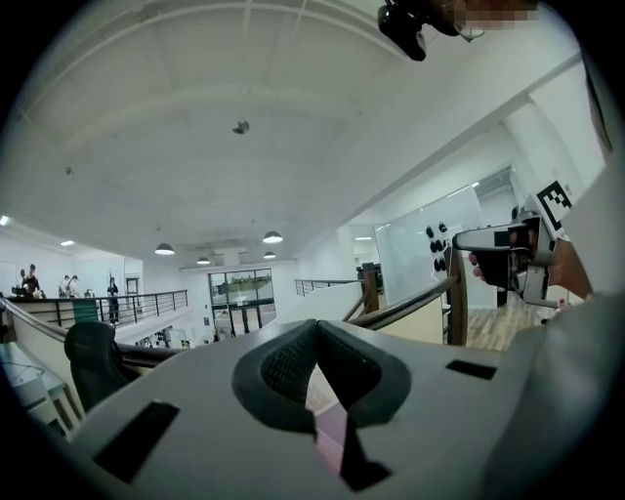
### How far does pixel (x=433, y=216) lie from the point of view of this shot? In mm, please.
around 2755 mm

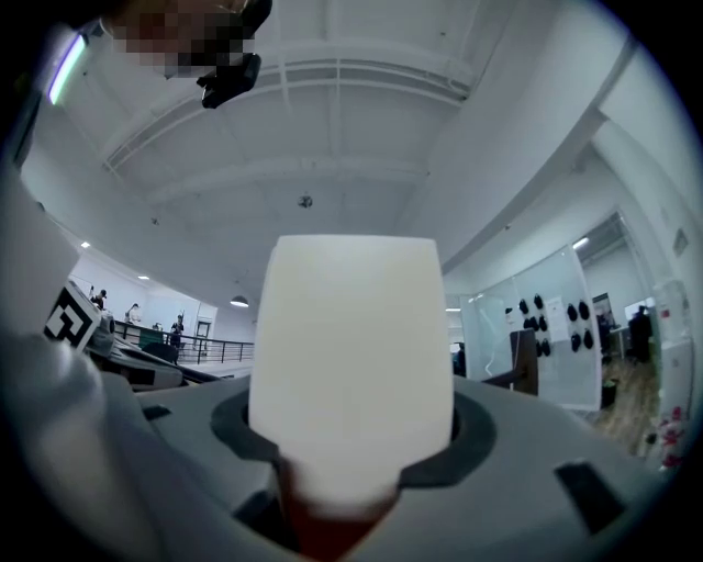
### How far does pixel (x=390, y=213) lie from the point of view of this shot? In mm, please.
around 3111 mm

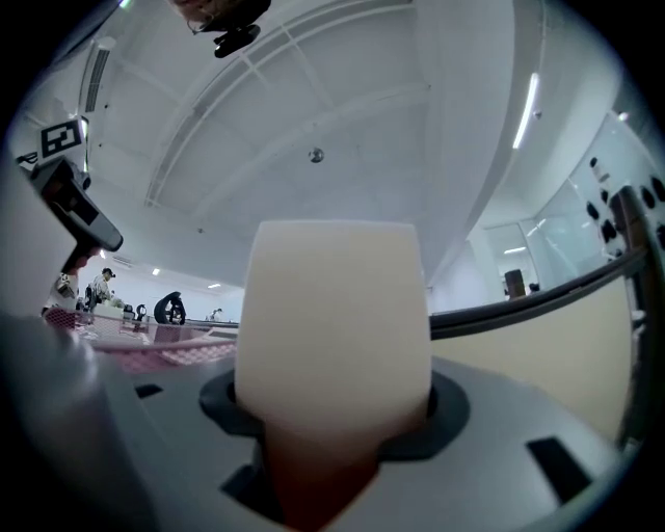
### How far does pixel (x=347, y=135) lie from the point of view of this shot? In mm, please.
around 2056 mm

